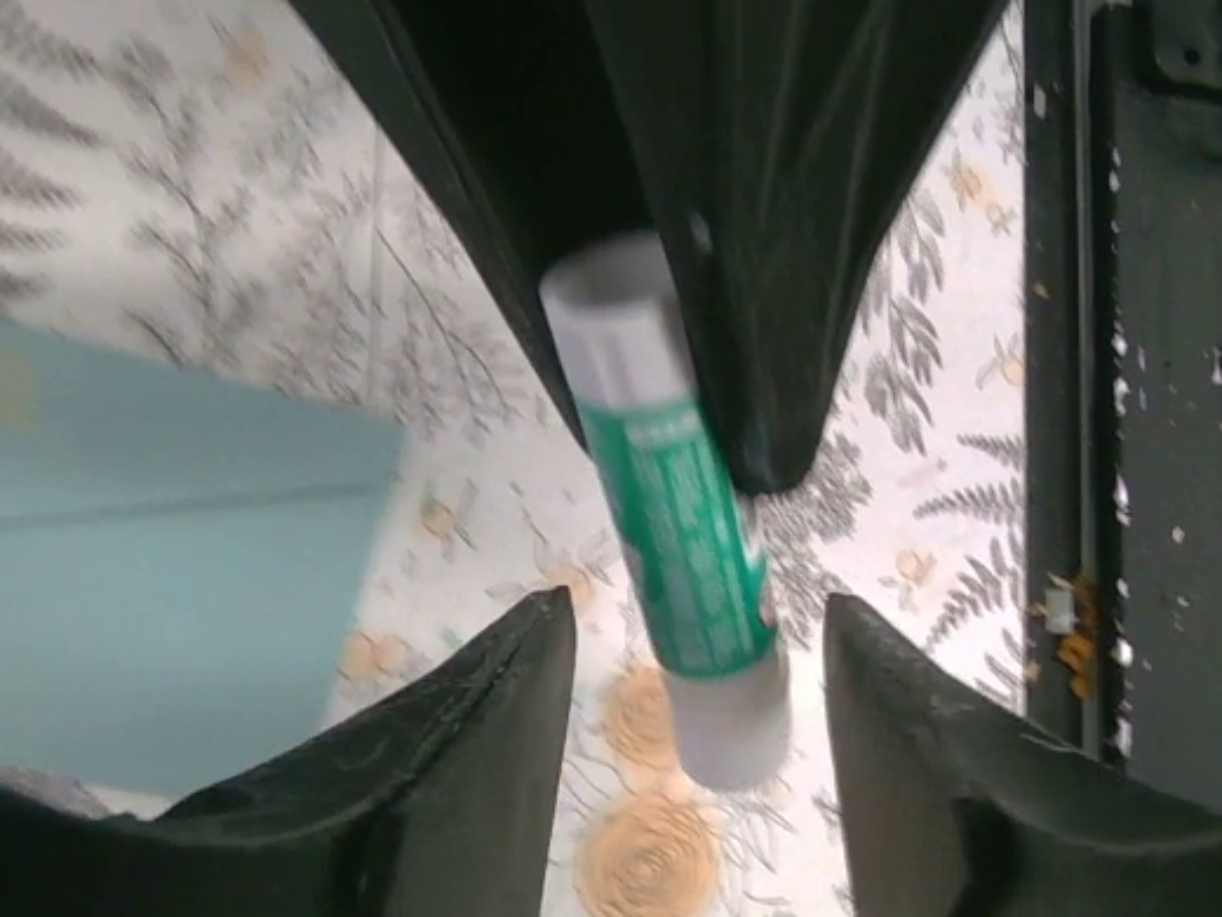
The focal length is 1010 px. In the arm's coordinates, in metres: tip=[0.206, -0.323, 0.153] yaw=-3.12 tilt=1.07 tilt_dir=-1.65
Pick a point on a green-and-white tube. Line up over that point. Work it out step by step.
Green-and-white tube: pixel (696, 560)
Spot straight below the gripper: (690, 617)
Gap right in the picture ≈ -0.003 m
Gap up in the picture ≈ 0.006 m
Picture right, in the arm's axes = (cos(yaw), sin(yaw)) = (cos(-3.12), sin(-3.12)) = (-1.000, -0.022)
Picture up, in the arm's axes = (-sin(yaw), cos(yaw)) = (0.022, -1.000)
Move = gap right × picture right + gap up × picture up = -0.003 × (-1.000, -0.022) + 0.006 × (0.022, -1.000) = (0.003, -0.006) m
New position = tip + move = (0.206, -0.323) + (0.003, -0.006) = (0.209, -0.329) m
Distance to move = √(0.003² + (-0.006)²) = 0.007 m
Lined up already (within 0.02 m)? 0.007 < 0.02, so yes
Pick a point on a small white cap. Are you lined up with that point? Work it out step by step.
Small white cap: pixel (732, 713)
Spot straight below the gripper: (690, 617)
Gap right in the picture ≈ 0.007 m
Gap up in the picture ≈ -0.013 m
Picture right, in the arm's axes = (cos(yaw), sin(yaw)) = (cos(-3.12), sin(-3.12)) = (-1.000, -0.022)
Picture up, in the arm's axes = (-sin(yaw), cos(yaw)) = (0.022, -1.000)
Move = gap right × picture right + gap up × picture up = 0.007 × (-1.000, -0.022) + (-0.013) × (0.022, -1.000) = (-0.007, 0.013) m
New position = tip + move = (0.206, -0.323) + (-0.007, 0.013) = (0.199, -0.310) m
Distance to move = √((-0.007)² + 0.013²) = 0.015 m
Lined up (within 0.02 m)? 0.015 < 0.02, so yes
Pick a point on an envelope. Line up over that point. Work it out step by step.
Envelope: pixel (38, 527)
Spot straight below the gripper: (690, 617)
Gap right in the picture ≈ -0.149 m
Gap up in the picture ≈ 0.029 m
Picture right, in the arm's axes = (cos(yaw), sin(yaw)) = (cos(-3.12), sin(-3.12)) = (-1.000, -0.022)
Picture up, in the arm's axes = (-sin(yaw), cos(yaw)) = (0.022, -1.000)
Move = gap right × picture right + gap up × picture up = -0.149 × (-1.000, -0.022) + 0.029 × (0.022, -1.000) = (0.150, -0.026) m
New position = tip + move = (0.206, -0.323) + (0.150, -0.026) = (0.356, -0.349) m
Distance to move = √(0.150² + (-0.026)²) = 0.152 m
Lined up already (within 0.02 m)? 0.152 ≥ 0.02, so no
